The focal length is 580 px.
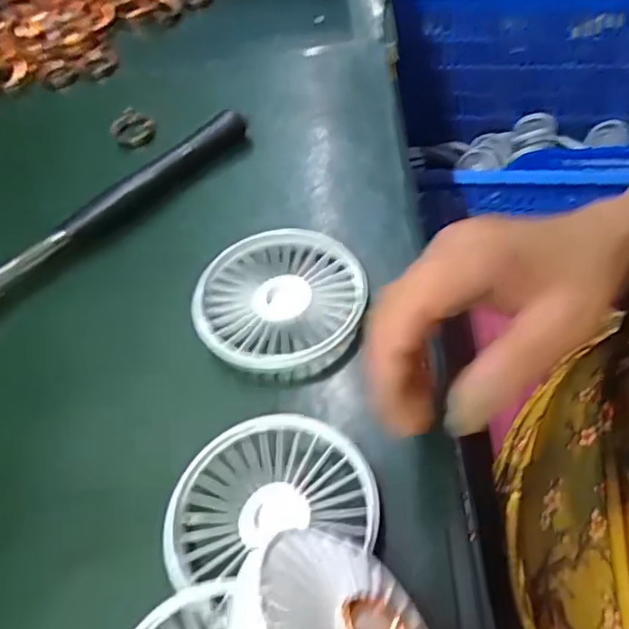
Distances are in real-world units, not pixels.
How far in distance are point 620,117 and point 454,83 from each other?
0.374 meters

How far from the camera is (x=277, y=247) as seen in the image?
1.149 ft

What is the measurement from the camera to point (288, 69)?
450 millimetres

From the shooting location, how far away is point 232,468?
27.8 cm

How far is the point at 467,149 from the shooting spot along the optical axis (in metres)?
1.248

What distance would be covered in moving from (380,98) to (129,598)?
336 mm

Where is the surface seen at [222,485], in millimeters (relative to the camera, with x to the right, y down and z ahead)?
(-38, 79, 275)

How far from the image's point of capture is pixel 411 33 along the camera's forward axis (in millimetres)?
1081

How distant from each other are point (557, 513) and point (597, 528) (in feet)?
0.086

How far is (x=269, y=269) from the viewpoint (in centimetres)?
34.8

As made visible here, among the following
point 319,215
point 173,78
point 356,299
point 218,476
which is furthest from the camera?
point 173,78

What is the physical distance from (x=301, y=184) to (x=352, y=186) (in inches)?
1.28

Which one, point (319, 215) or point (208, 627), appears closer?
point (208, 627)

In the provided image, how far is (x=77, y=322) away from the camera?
360 millimetres

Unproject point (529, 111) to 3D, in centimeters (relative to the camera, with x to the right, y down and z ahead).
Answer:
(47.2, -44.1, 118.6)

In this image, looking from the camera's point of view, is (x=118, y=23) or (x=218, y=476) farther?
(x=118, y=23)

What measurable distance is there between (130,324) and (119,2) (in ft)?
0.943

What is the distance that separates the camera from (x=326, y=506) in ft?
0.859

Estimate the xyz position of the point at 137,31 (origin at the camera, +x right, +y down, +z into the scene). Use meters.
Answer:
(-0.128, -0.219, 0.487)

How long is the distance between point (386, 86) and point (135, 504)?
1.038 feet

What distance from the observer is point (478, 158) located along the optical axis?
4.116 feet

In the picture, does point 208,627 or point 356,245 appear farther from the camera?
point 356,245

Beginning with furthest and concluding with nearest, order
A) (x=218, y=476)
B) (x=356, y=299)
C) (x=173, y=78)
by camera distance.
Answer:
(x=173, y=78)
(x=356, y=299)
(x=218, y=476)
